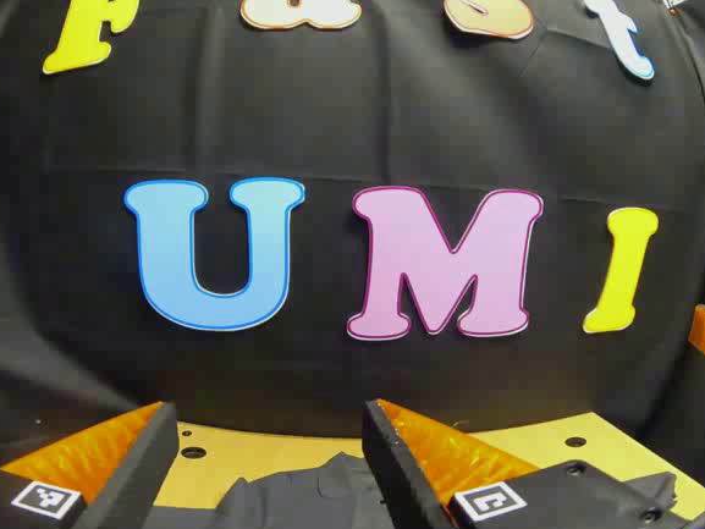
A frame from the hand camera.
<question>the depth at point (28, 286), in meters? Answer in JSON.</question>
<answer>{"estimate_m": 0.662}</answer>
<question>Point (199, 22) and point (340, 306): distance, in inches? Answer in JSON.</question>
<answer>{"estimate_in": 27.2}</answer>
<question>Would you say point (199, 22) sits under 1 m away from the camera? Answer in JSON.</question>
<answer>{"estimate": true}</answer>
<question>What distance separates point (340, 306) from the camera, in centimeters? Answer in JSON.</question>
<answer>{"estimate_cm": 70.3}</answer>
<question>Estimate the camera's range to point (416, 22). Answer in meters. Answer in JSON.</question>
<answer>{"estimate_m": 0.608}</answer>
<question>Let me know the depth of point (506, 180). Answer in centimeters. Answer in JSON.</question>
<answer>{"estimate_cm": 65.4}</answer>
